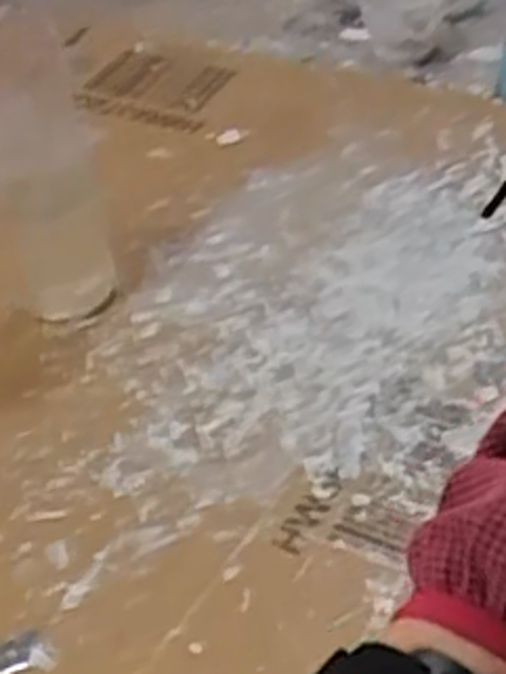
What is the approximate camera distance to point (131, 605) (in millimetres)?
508

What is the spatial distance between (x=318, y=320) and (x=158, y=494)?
5.81 inches

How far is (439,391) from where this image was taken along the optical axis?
589 millimetres

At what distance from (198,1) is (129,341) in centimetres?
44.5

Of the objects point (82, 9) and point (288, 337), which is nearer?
point (288, 337)

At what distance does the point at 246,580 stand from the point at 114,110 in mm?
441

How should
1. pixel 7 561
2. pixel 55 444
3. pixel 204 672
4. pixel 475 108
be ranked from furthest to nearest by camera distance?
1. pixel 475 108
2. pixel 55 444
3. pixel 7 561
4. pixel 204 672

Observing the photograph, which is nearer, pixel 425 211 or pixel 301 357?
pixel 301 357

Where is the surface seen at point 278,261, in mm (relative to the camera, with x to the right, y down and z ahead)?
(15, -44, 688)

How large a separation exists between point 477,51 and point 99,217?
0.325 meters

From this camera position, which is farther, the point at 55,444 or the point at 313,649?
the point at 55,444

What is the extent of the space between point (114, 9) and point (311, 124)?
28.3cm

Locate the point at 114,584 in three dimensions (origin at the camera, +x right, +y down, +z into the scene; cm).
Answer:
(-6.2, 11.0, 51.8)

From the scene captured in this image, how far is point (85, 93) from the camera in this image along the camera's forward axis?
86.8 cm

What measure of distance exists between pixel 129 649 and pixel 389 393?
0.621 feet

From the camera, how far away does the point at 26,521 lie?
55.3 cm

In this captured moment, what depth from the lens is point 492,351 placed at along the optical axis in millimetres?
606

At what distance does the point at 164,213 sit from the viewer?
29.28 inches

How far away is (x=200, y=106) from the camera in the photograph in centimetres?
82.8

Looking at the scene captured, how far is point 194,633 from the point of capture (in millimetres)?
495

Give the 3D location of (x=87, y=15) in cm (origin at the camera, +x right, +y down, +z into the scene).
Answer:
(-13.9, -26.9, 98.5)

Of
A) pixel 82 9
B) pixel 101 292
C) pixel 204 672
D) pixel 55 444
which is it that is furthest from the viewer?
pixel 82 9

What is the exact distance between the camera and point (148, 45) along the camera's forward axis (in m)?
0.902
